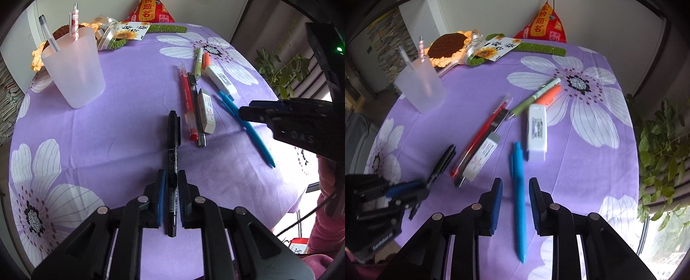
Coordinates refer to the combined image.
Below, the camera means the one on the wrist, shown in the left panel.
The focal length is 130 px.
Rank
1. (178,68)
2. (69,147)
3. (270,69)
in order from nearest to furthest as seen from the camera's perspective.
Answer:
1. (69,147)
2. (178,68)
3. (270,69)

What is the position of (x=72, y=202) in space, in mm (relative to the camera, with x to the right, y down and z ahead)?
(-111, 68, 103)

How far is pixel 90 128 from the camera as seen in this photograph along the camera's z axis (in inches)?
5.53

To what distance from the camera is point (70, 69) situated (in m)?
0.096

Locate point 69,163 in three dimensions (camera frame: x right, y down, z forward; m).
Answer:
(-0.121, 0.026, 0.119)

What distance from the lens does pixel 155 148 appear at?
5.64 inches

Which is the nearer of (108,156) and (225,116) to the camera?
(108,156)

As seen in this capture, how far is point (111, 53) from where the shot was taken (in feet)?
0.680

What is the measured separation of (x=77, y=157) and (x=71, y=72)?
9.9 cm

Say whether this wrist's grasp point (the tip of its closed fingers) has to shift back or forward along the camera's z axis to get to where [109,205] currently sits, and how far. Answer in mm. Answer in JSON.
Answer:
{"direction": "back", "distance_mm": 19}

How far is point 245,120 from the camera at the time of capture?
149 millimetres

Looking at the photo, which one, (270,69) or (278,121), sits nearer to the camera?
(278,121)

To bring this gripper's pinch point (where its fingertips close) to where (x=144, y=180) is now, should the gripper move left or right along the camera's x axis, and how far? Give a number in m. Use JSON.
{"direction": "left", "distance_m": 0.030}

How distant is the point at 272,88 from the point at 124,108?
63.4cm

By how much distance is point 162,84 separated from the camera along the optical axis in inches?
7.30

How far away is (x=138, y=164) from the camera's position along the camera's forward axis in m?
0.134

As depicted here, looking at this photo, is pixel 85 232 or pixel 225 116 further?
pixel 225 116

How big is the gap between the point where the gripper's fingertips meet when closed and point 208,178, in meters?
0.041

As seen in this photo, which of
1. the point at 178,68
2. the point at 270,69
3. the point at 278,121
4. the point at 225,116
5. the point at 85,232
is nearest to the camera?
the point at 85,232

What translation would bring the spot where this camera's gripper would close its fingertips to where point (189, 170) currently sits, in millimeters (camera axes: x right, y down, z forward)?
(18, -3, 8)

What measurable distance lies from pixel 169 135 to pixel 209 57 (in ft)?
0.673

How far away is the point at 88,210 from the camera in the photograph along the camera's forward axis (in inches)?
4.11

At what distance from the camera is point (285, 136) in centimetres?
7.4

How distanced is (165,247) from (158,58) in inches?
11.31

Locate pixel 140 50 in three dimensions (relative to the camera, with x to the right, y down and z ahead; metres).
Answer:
(-0.067, -0.186, 0.221)

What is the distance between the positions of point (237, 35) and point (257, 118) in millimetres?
903

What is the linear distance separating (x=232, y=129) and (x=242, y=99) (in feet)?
0.247
